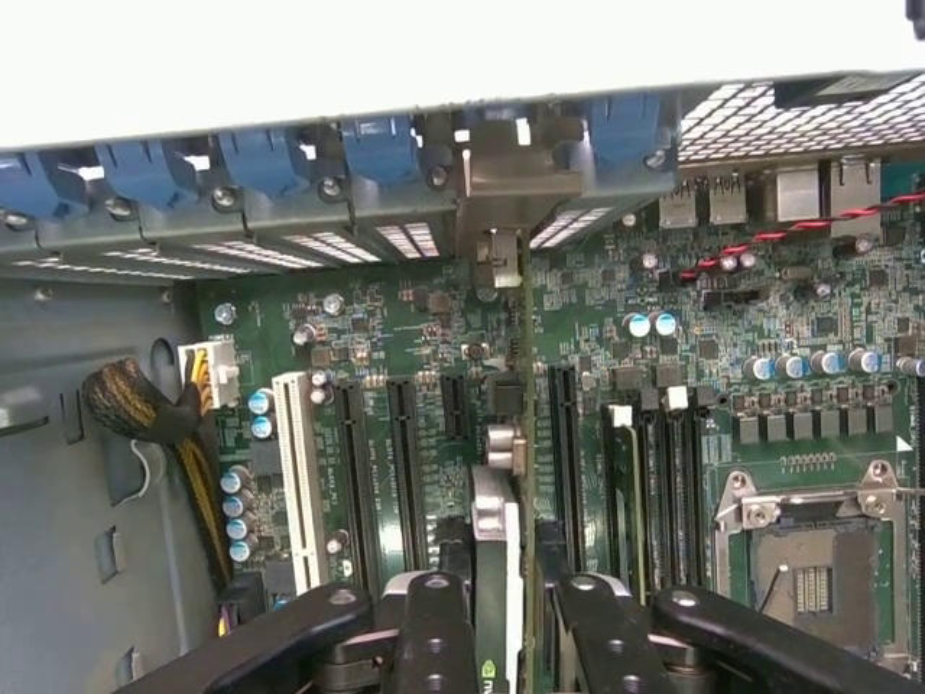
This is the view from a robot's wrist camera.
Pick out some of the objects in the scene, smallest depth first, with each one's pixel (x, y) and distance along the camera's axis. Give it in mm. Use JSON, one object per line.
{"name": "blue plastic clip", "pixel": [383, 151], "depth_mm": 94}
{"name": "blue plastic clip", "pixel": [155, 174], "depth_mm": 95}
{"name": "blue plastic clip", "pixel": [622, 129], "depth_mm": 95}
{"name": "blue plastic clip", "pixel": [270, 162], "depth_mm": 95}
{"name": "blue plastic clip", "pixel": [33, 184], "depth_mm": 95}
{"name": "black cable bundle", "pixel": [117, 395], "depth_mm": 151}
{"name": "red and black wire", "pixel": [778, 234], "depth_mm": 173}
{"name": "green motherboard", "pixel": [750, 435], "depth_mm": 216}

